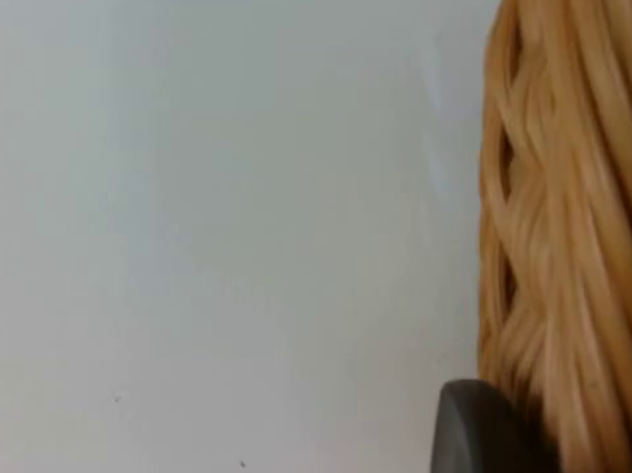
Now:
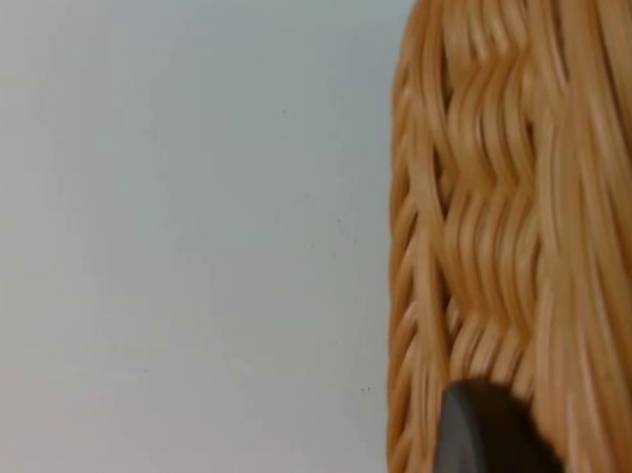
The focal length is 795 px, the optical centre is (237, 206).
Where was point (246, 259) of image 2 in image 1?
[315, 11]
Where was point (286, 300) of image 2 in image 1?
[396, 71]
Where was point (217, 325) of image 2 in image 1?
[282, 131]
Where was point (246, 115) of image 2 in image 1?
out of view
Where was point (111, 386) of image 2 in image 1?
[121, 254]
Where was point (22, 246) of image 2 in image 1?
out of view
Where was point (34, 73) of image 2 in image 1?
out of view
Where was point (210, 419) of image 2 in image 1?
[292, 282]
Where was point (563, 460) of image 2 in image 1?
on the gripper
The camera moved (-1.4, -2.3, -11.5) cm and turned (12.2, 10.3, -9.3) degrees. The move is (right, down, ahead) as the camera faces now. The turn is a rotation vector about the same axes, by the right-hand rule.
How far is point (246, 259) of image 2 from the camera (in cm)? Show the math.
Match in image 1: (315, 11)
Lens distortion: small
Without the rotation = (315, 11) rotated by (-12.2, -10.3, 9.3) degrees = (188, 187)
Disparity in y = 187 - 259 = -72 px
Pixels from centre = 187 - 206 = -19 px
Depth = (focal length × move down - pixels from centre × move ahead) / disparity = (795 × (-2.3) - (-19) × (-11.5)) / (-72) = (-1828.5 - 218.5) / (-72) = -2047 / (-72) = 28.4 cm
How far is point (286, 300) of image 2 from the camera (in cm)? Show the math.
Match in image 1: (396, 71)
Lens distortion: small
Without the rotation = (396, 71) rotated by (-12.2, -10.3, 9.3) degrees = (256, 257)
Disparity in y = 257 - 300 = -43 px
Pixels from centre = 257 - 206 = 51 px
Depth = (focal length × move down - pixels from centre × move ahead) / disparity = (795 × (-2.3) - 51 × (-11.5)) / (-43) = (-1828.5 - (-586.5)) / (-43) = -1242 / (-43) = 28.9 cm
